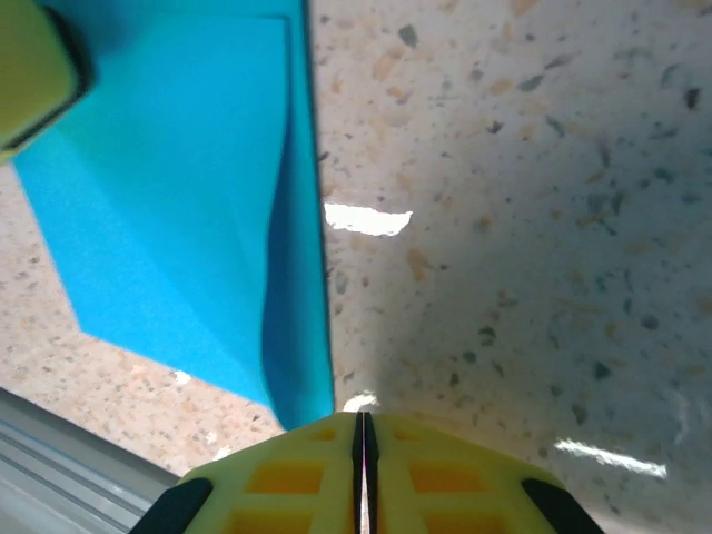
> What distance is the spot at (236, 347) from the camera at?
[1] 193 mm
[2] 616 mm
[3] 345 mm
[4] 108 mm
4
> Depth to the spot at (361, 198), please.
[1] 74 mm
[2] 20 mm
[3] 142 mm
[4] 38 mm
1
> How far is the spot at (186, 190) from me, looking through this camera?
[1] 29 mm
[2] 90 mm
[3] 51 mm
2
